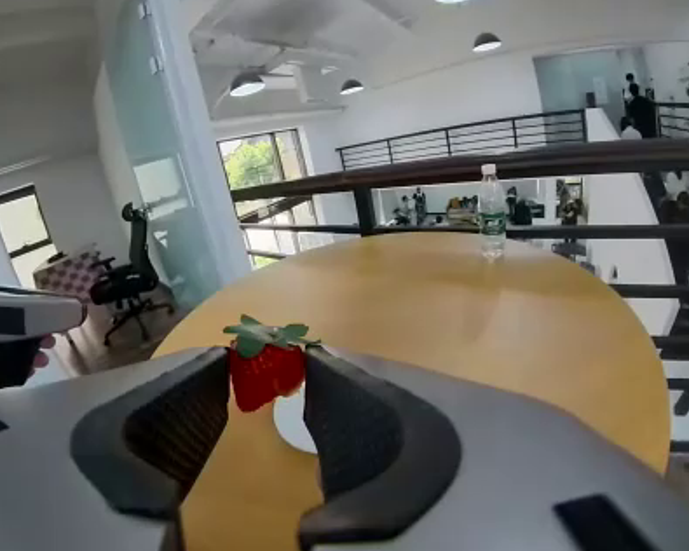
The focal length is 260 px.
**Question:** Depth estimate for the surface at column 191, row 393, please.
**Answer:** 82 millimetres

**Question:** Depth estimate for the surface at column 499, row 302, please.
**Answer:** 526 millimetres

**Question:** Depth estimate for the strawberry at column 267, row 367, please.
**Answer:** 111 millimetres

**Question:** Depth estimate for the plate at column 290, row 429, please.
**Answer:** 360 millimetres

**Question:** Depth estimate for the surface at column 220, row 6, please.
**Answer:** 2084 millimetres

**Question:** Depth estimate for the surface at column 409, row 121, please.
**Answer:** 6103 millimetres

